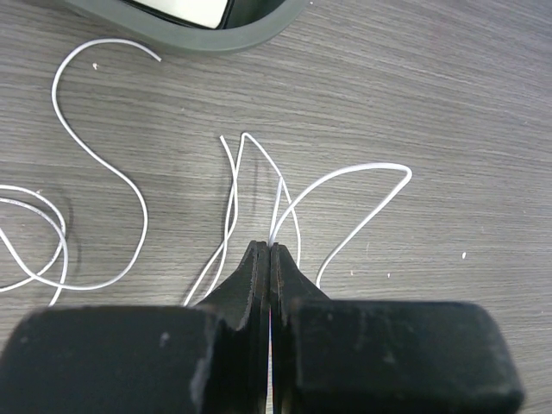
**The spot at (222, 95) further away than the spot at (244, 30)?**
yes

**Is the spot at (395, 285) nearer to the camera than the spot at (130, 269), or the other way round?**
the spot at (130, 269)

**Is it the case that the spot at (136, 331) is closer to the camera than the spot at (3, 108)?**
yes

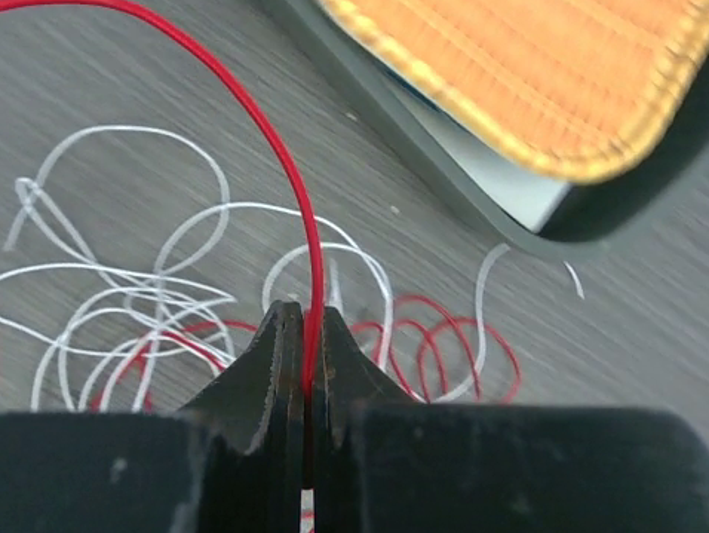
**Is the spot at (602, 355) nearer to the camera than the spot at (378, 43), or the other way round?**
the spot at (378, 43)

